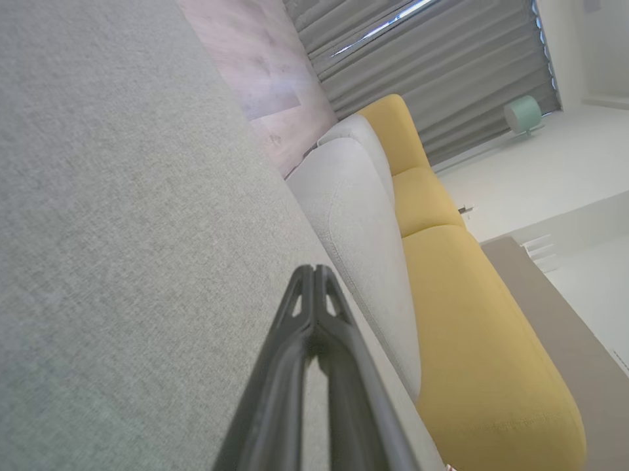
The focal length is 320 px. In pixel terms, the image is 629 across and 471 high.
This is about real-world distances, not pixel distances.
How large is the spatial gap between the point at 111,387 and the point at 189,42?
0.324m

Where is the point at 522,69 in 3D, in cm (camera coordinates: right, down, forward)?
(199.4, -159.6, 308.8)

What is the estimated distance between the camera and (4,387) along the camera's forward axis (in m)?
0.096

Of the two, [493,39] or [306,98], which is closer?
[306,98]

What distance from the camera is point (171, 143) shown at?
214 mm

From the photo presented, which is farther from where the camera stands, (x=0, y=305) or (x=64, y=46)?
(x=64, y=46)

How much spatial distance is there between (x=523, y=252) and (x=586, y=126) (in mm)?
1723

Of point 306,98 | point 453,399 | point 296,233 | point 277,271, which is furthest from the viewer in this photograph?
point 306,98

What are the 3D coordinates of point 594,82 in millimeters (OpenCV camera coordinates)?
(2569, -1408, 2905)

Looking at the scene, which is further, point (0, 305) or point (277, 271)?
point (277, 271)

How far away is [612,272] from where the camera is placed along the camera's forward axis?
1.596 m

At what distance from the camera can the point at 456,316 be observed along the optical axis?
3.400ft

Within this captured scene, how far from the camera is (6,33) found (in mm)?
141

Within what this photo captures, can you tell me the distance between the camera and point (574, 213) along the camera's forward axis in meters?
1.729

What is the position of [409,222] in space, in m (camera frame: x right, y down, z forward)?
(0.526, -0.071, 1.797)

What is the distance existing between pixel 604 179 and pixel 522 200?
42.4cm

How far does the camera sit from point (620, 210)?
1685mm

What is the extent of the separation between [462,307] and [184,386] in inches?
42.84

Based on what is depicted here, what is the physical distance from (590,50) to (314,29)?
250.0 centimetres

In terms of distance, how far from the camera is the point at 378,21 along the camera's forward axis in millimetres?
3101

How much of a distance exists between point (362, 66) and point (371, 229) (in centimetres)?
298.5

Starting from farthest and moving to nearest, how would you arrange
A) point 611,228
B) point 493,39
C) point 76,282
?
point 493,39
point 611,228
point 76,282

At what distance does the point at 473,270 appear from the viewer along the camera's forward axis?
4.044 ft
